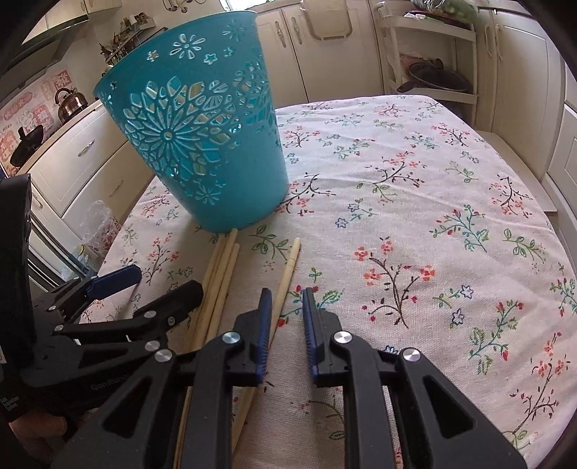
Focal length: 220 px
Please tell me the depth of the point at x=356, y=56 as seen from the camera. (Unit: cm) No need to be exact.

Estimated at 67 cm.

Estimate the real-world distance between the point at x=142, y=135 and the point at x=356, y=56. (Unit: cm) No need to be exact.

They're about 100 cm apart.

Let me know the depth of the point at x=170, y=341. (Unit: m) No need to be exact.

Maybe 0.13 m.

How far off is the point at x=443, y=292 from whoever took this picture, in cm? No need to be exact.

The depth is 11 cm.

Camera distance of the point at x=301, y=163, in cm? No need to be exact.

Roughly 22 cm from the viewpoint.

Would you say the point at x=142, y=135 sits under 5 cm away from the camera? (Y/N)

N

